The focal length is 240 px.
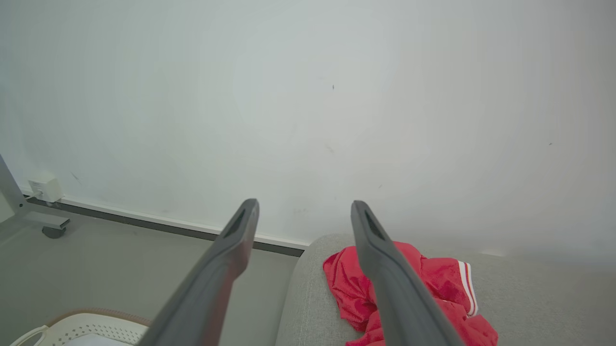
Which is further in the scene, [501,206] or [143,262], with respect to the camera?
[143,262]

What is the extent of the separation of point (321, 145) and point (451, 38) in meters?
0.362

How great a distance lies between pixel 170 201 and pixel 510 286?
0.947 m

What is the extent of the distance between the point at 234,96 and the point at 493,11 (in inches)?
23.05

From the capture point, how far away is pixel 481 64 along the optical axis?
1.587ft

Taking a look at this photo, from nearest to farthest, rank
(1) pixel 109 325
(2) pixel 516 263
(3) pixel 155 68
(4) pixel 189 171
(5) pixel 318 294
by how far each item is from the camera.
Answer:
(5) pixel 318 294
(2) pixel 516 263
(1) pixel 109 325
(3) pixel 155 68
(4) pixel 189 171

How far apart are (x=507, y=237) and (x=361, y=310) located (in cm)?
65.5

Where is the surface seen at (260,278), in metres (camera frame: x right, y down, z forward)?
(-0.159, 0.292, 0.786)

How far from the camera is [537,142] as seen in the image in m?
0.544

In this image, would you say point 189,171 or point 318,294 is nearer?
point 318,294

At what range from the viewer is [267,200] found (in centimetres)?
76.1

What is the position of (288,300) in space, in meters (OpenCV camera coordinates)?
(-0.035, 0.202, 0.436)

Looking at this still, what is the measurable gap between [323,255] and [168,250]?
0.659 meters

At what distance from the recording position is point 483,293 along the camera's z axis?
0.374 m

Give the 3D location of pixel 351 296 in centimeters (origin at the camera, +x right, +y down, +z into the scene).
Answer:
(6.4, 15.3, 34.3)

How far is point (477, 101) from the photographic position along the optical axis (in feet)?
1.714

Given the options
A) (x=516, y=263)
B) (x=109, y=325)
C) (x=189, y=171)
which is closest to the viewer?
(x=516, y=263)

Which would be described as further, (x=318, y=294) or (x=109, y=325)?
(x=109, y=325)

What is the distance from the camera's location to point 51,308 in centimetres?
61.7

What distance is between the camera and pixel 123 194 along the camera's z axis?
0.839m

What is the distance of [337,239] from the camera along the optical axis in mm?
503

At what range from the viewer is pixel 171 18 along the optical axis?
527 millimetres

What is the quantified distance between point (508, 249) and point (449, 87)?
563 mm
